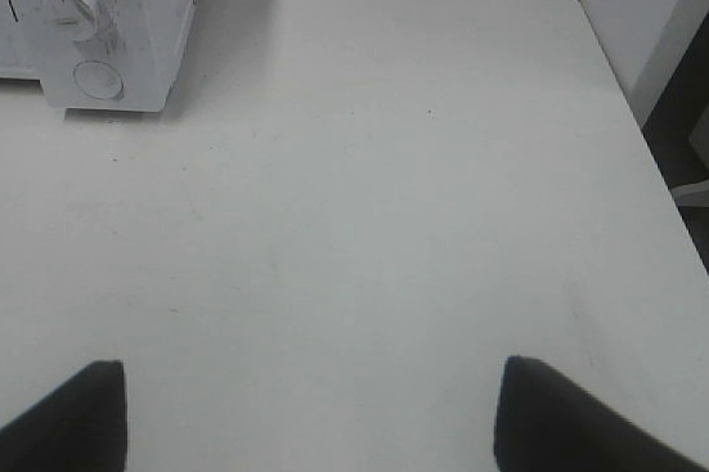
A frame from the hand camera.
For alignment with the round button at (97, 77), what lateral step should the arm take?
(A) left by 156 millimeters (B) right by 156 millimeters
Answer:
(A) left by 156 millimeters
What left-right and up-down translation of the end effector aligns it with the microwave at (94, 26), leaving depth alone?
(A) left by 141 millimeters, then down by 50 millimeters (B) right by 141 millimeters, then down by 50 millimeters (C) right by 141 millimeters, then up by 50 millimeters (D) left by 141 millimeters, then up by 50 millimeters
Answer:
(D) left by 141 millimeters, then up by 50 millimeters
In the wrist image, what vertical offset does the round button at (97, 77) have from the end effector's pointing axis in mm?
Answer:
Up by 11 millimeters
tcp to the microwave at (94, 26) along the approach axis, how far
(A) 367 millimeters (B) 39 millimeters (C) 82 millimeters (D) 174 millimeters
Answer:
(A) 367 millimeters
How far must the end effector move forward until its tips are level with the round button at (97, 77)?
(A) 1308 millimeters (B) 408 millimeters (C) 731 millimeters
Answer:
(B) 408 millimeters
